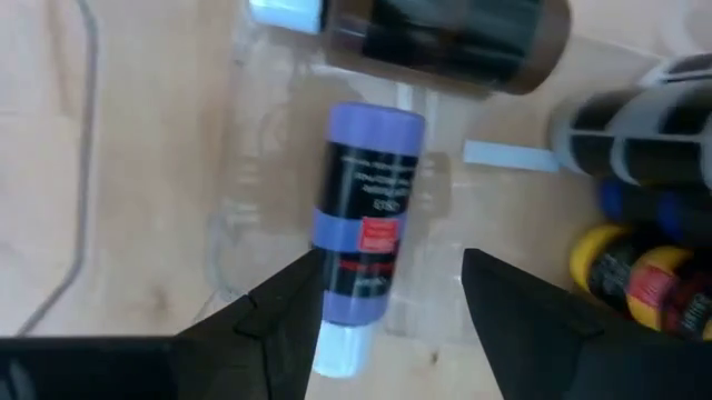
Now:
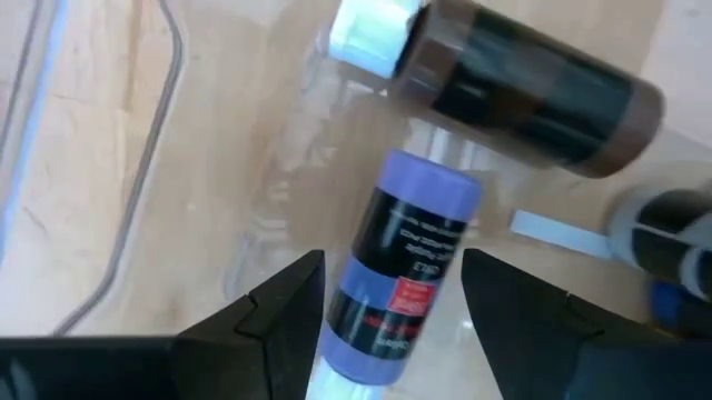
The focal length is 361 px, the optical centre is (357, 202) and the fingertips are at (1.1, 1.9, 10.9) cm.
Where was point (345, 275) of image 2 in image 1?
[315, 228]
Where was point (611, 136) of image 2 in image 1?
[529, 50]
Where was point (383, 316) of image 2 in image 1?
[357, 258]
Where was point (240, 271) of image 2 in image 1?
[217, 255]
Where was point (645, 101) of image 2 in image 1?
[554, 11]
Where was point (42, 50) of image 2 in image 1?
out of view
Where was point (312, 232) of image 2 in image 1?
[282, 201]
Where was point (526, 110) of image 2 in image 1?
[448, 40]
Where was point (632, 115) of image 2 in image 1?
[543, 25]
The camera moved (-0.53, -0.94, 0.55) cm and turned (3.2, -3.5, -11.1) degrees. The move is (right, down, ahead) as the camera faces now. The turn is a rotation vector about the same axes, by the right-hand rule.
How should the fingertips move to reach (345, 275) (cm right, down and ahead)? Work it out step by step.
Same point in image 1: (315, 228)
Lens distortion: small
Corrected for the turn = (315, 228) rotated by (-3.2, 3.5, 11.1) degrees = (331, 242)
Parallax in y = 242 − 275 = -33 px
Pixels from centre = 242 − 202 = 40 px
Depth = (focal length × move down − pixels from centre × move ahead) ÷ parallax = (361 × (-0.94) − 40 × 0.55) ÷ (-33) = (-339.34 − 22) ÷ (-33) = -361.34 ÷ (-33) = 10.9 cm
Right of the camera = (x − centre x) × depth ÷ focal length = (345 − 357) × 10.9 ÷ 361 = -0.4 cm
Down from the camera = (y − centre y) × depth ÷ focal length = (275 − 202) × 10.9 ÷ 361 = 2.2 cm
Offset = (right, down, depth) − fingertips = (-0.4, 2.2, 10.9) − (1.1, 1.9, 10.9) = (-1.5, 0.3, 0.0) cm
Between the fingers? yes
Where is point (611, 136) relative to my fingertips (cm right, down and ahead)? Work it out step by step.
Same point in image 1: (529, 50)
Lens distortion: small
Corrected for the turn = (529, 50) rotated by (-3.2, 3.5, 11.1) degrees = (578, 107)
Parallax in x = 578 − 611 = -33 px
Pixels from centre = 578 − 357 = 221 px
Depth = (focal length × move right − pixels from centre × move ahead) ÷ parallax = (361 × (-0.53) − 221 × 0.55) ÷ (-33) = (-191.33 − 121.55) ÷ (-33) = -312.88 ÷ (-33) = 9.5 cm
Right of the camera = (x − centre x) × depth ÷ focal length = (611 − 357) × 9.5 ÷ 361 = 6.7 cm
Down from the camera = (y − centre y) × depth ÷ focal length = (136 − 202) × 9.5 ÷ 361 = -1.7 cm
Offset = (right, down, depth) − fingertips = (6.7, -1.7, 9.5) − (1.1, 1.9, 10.9) = (5.6, -3.6, -1.4) cm
Between the fingers? no
